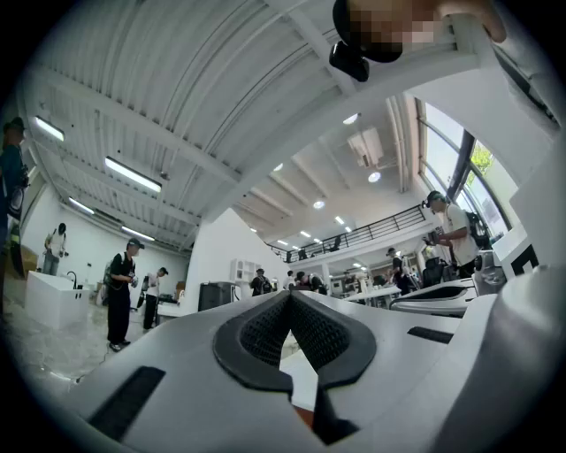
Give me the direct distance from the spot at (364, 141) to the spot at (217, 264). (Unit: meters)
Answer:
Straight line: 5.810 meters.
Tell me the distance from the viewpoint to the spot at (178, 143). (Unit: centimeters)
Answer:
Its depth is about 126.0 centimeters.
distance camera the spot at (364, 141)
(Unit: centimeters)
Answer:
362.8 centimeters or so.
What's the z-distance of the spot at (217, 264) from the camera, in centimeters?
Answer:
Somewhere near 311.1 centimeters.
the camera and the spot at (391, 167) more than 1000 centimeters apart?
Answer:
no
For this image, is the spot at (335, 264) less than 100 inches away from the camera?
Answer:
no
